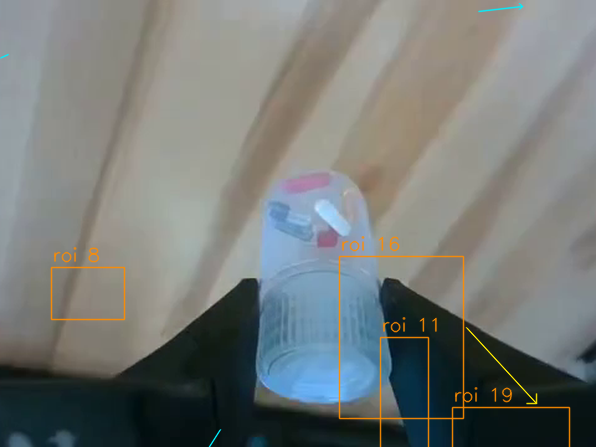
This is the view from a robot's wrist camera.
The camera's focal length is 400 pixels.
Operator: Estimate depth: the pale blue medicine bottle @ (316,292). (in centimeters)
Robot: ~9.4 cm
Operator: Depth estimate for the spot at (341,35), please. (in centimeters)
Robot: ~19.1 cm
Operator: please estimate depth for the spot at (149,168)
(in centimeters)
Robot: ~20.3 cm
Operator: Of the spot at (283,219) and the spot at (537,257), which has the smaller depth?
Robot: the spot at (283,219)
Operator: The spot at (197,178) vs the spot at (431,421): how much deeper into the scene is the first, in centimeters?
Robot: ~13.7 cm
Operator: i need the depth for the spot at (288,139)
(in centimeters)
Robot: ~21.1 cm
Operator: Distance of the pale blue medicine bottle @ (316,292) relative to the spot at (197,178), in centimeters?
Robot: ~13.7 cm
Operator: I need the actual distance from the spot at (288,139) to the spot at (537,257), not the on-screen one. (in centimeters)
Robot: ~20.3 cm
